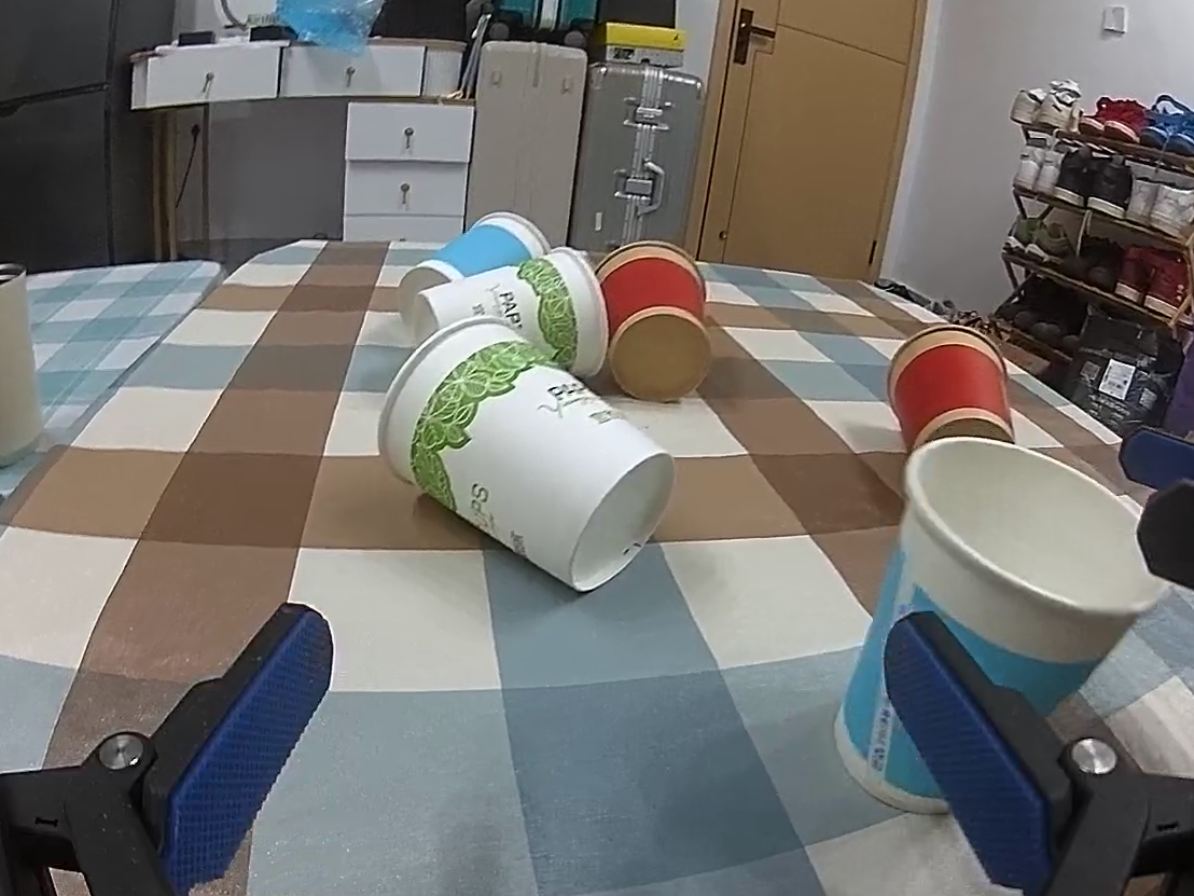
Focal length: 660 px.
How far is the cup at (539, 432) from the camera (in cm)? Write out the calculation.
Physical span ≈ 5.6 cm
Edges: (473, 524), (577, 381)
Span in pixels = √((577 - 473)² + (524 - 381)²) = 177 px
Depth = focal length · physical span / span in pixels = 660 · 5.6 / 177 = 20.9 cm
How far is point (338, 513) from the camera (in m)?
0.229
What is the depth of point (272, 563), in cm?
19.8
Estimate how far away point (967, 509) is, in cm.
15.7
